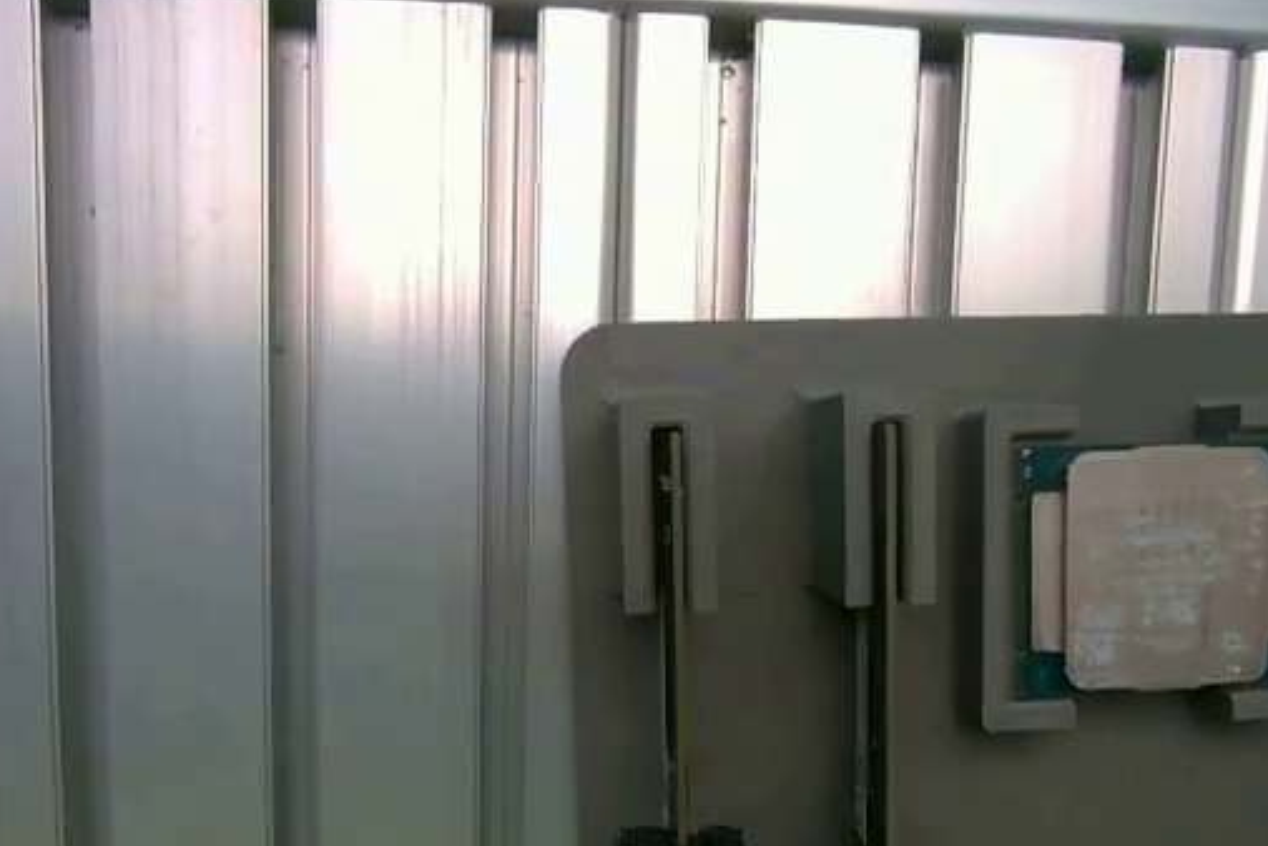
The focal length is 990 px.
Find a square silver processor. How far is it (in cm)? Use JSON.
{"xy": [1171, 556], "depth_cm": 17.4}
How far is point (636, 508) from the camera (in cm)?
16.1
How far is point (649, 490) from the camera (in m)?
0.162
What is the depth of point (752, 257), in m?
0.186
